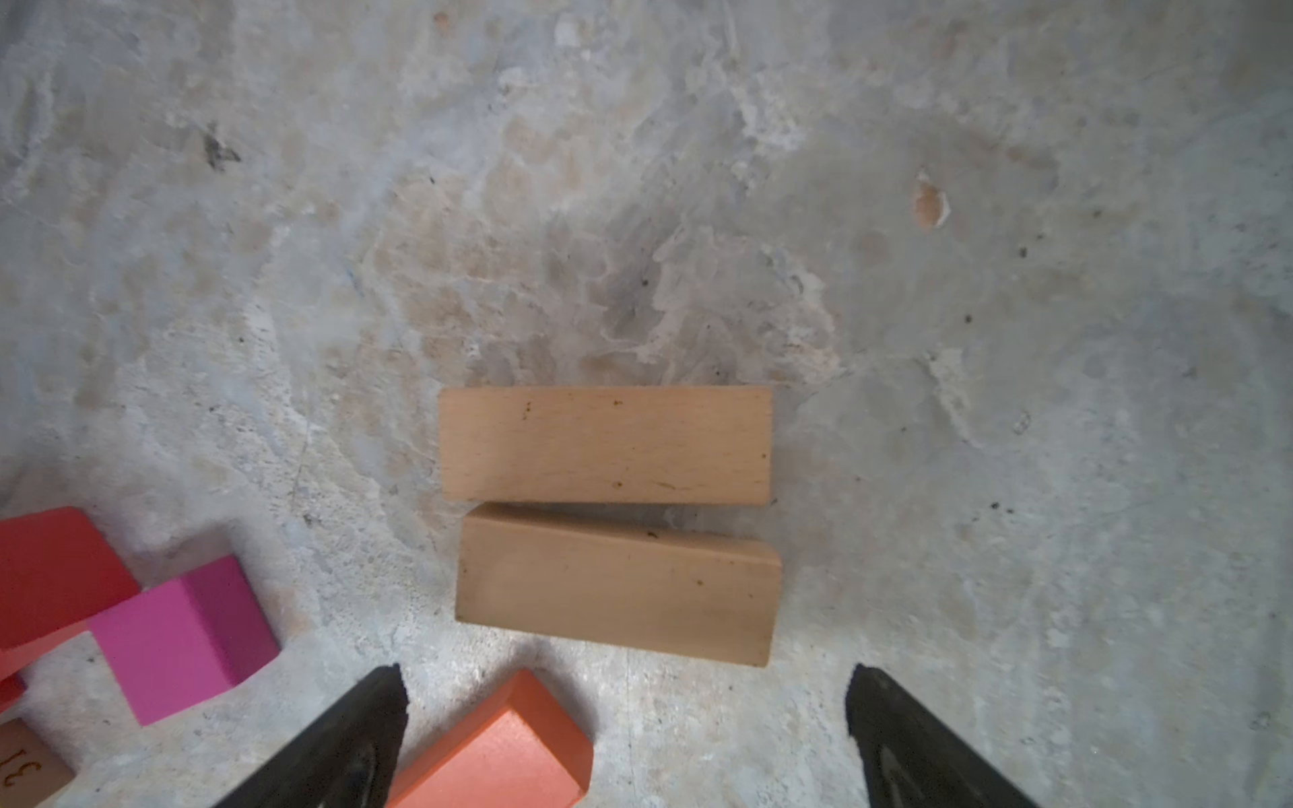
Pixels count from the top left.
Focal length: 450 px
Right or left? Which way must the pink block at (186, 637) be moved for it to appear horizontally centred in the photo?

right

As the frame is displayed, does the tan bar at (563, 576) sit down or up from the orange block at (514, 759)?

up

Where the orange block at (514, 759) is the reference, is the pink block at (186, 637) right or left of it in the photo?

left

